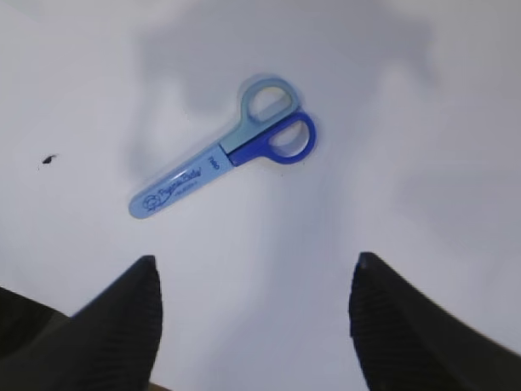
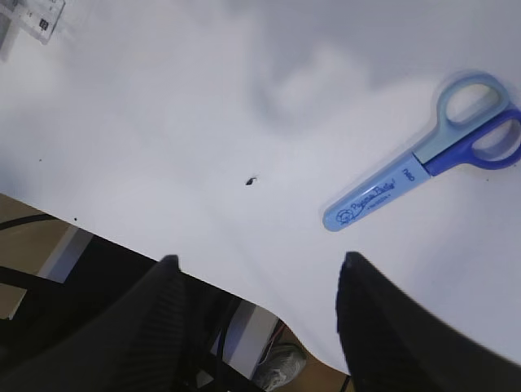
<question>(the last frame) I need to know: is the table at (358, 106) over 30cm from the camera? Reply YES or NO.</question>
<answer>NO.</answer>
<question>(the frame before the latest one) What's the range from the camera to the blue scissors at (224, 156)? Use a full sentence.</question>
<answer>In camera coordinates, the blue scissors at (224, 156) have a depth of 24.4cm.</answer>
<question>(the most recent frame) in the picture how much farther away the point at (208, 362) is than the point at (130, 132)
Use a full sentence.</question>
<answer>The front-to-back separation from the point at (130, 132) back to the point at (208, 362) is 18.5cm.</answer>
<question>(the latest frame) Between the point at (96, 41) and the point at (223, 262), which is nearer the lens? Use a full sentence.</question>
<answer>Between the point at (223, 262) and the point at (96, 41), the lens is nearest to the point at (96, 41).</answer>
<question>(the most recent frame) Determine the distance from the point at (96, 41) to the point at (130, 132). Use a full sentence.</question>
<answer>The direct distance between the point at (96, 41) and the point at (130, 132) works out to 5.8cm.</answer>
